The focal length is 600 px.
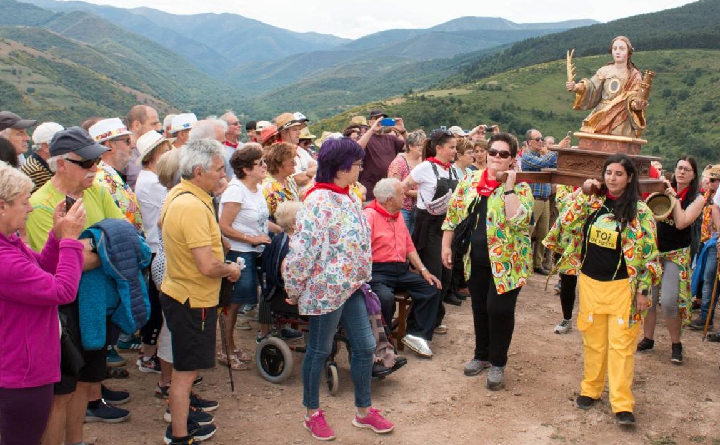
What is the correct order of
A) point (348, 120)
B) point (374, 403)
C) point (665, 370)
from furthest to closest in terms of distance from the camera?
1. point (348, 120)
2. point (665, 370)
3. point (374, 403)

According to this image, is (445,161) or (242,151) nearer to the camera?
(242,151)

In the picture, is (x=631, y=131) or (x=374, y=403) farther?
(x=631, y=131)

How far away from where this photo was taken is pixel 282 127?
6907 millimetres

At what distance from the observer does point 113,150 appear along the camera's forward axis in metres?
4.46

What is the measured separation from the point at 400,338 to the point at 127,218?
105 inches

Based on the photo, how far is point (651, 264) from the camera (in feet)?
14.6

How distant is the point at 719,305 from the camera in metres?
7.91

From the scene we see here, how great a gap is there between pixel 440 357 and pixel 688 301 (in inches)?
92.1

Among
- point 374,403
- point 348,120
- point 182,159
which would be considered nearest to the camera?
point 182,159

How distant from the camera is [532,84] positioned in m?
58.5

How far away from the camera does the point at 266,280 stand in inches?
197

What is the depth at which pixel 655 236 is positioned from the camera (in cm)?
454

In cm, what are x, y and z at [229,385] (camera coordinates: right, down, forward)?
(-106, 132, 488)

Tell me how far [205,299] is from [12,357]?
1.10 meters

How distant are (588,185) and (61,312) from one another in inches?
144

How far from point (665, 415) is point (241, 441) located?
323 centimetres

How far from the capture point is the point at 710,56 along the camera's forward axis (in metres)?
58.0

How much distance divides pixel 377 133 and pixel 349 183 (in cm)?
398

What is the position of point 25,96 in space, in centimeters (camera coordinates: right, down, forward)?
(-3183, -1201, 5654)

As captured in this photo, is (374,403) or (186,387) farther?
(374,403)

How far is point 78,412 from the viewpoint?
349 cm

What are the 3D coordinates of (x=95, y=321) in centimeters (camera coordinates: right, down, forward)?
(-148, 55, 334)
